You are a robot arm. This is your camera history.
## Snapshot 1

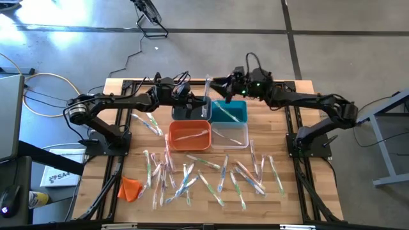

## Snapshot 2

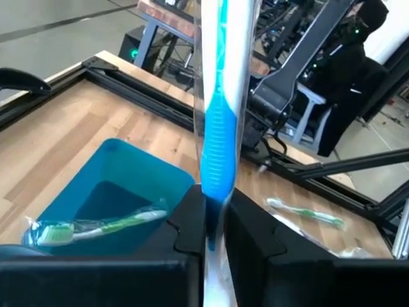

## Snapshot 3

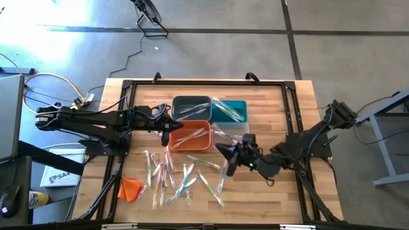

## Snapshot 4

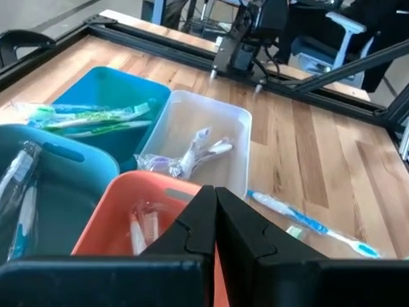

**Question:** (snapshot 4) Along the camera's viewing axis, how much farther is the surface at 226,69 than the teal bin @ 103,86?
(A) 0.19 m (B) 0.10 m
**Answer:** (A) 0.19 m

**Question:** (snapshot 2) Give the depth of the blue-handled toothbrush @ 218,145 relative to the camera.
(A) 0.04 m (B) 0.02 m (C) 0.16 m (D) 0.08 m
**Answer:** (D) 0.08 m

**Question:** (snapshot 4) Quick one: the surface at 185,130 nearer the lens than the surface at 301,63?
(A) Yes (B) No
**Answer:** (A) Yes

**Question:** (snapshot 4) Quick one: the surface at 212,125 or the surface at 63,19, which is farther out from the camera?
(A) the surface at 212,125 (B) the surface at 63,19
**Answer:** (B) the surface at 63,19

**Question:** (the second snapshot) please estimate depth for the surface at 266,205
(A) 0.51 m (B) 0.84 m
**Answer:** (A) 0.51 m

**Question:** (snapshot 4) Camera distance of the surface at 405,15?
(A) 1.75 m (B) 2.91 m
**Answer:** (A) 1.75 m

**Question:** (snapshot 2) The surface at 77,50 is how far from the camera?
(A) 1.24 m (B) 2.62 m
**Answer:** (B) 2.62 m

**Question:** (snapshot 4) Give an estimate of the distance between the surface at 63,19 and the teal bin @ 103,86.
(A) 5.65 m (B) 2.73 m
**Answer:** (B) 2.73 m

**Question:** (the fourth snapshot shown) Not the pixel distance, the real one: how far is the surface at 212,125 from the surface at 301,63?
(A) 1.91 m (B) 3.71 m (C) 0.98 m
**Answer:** (A) 1.91 m

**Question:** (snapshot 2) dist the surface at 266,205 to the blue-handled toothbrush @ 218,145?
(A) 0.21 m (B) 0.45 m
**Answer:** (B) 0.45 m

